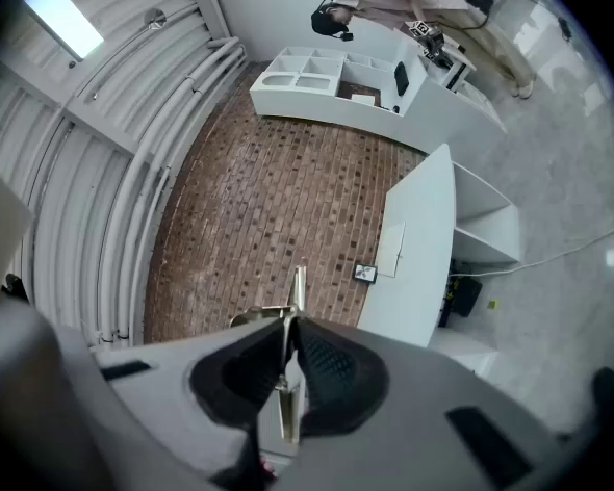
pixel (302, 158) / pixel (318, 160) distance (mm): 129
straight-line distance pixel (385, 150) to pixel (322, 242) (mm): 957
estimated depth of pixel (318, 160) (mm): 1113
camera-to-pixel (232, 272) distance (mm): 1039
pixel (385, 150) distance from viewpoint (mm): 1126
lens-to-pixel (218, 232) distance (mm): 1065
pixel (302, 158) z-depth (mm): 1115
